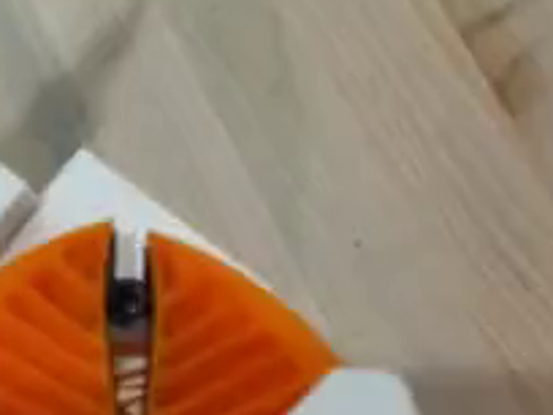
* **depth to the surface at (193, 12):** 36.3 cm
* **closer to viewer the surface at (302, 172) vs the surface at (229, 302):** The surface at (229, 302)
* **the surface at (340, 237) vs the surface at (353, 405) farther:** The surface at (340, 237)
* **the surface at (193, 12) / the surface at (340, 237) distance:** 9.7 cm
* **measured distance the surface at (302, 172) to the surface at (375, 275):** 4.3 cm
* **the surface at (375, 275) distance to camera:** 34.4 cm
* **straight-line distance the surface at (353, 405) to the surface at (229, 302):** 2.9 cm
* **the surface at (483, 90) camera depth:** 35.4 cm
